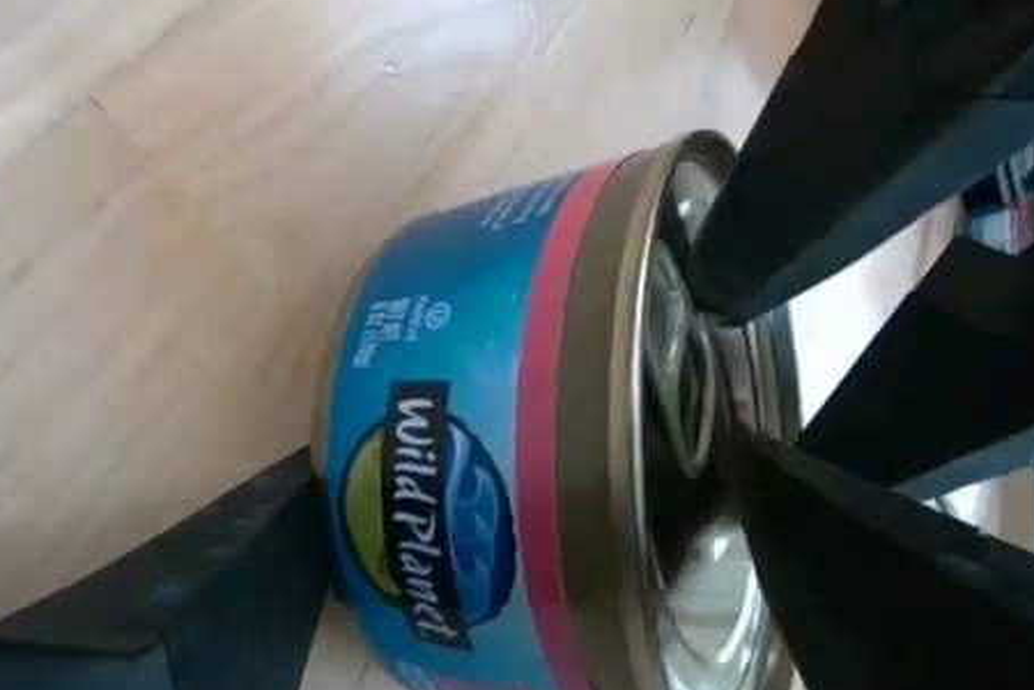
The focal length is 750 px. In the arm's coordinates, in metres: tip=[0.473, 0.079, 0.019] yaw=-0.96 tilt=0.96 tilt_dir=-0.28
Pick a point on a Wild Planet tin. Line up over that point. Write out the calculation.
Wild Planet tin: pixel (513, 486)
Going straight down, the gripper lands at: (526, 488)
Offset right in the picture: about -0.024 m
Offset up in the picture: about 0.000 m
Picture right, in the arm's axes = (cos(yaw), sin(yaw)) = (cos(-0.96), sin(-0.96)) = (0.574, -0.819)
Picture up, in the arm's axes = (-sin(yaw), cos(yaw)) = (0.819, 0.574)
Move = offset right * picture right + offset up * picture up = -0.024 * (0.574, -0.819) + 0.000 * (0.819, 0.574) = (-0.014, 0.020) m
Target = tip + move = (0.473, 0.079) + (-0.014, 0.020) = (0.459, 0.099) m
Length of the move = sqrt((-0.014)^2 + 0.020^2) = 0.024 m
Lined up before moving (within 0.02 m)? 0.024 >= 0.02, so no
